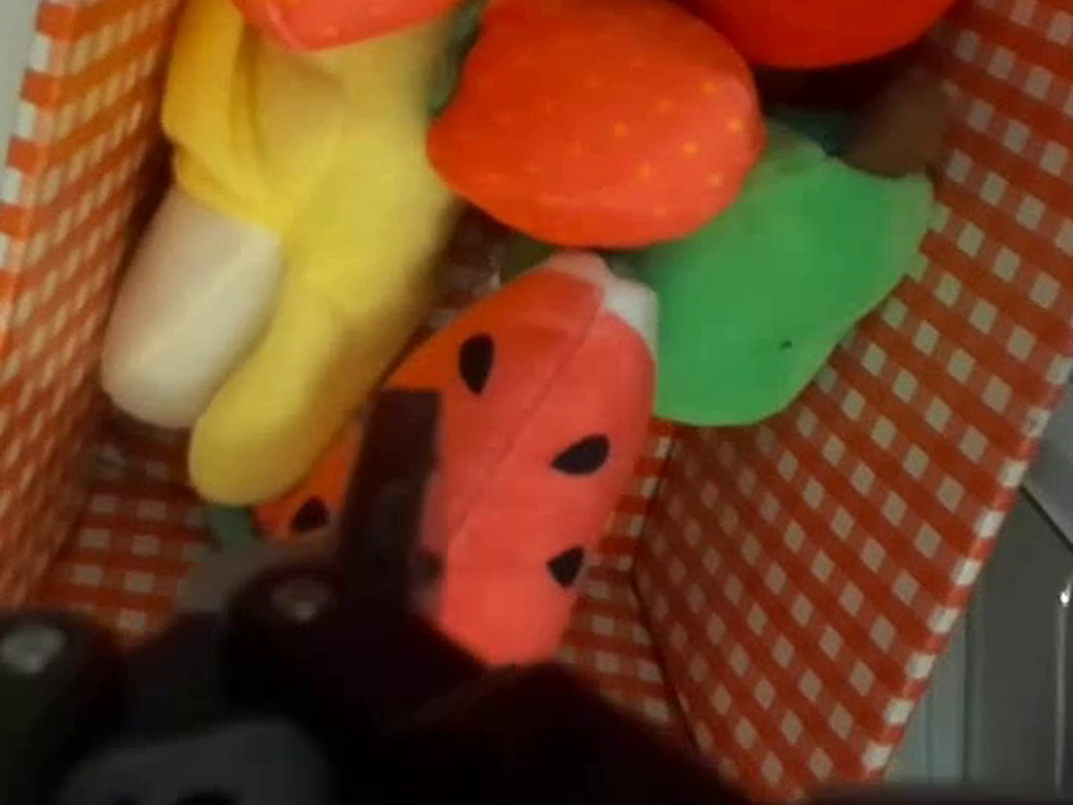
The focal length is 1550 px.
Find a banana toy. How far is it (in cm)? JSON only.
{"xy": [281, 269], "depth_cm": 27.5}
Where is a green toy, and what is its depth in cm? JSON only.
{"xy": [797, 258], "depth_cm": 27.7}
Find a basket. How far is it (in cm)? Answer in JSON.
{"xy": [797, 544], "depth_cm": 31.7}
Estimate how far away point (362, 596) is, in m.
0.116
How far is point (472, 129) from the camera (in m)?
0.255
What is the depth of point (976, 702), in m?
0.326
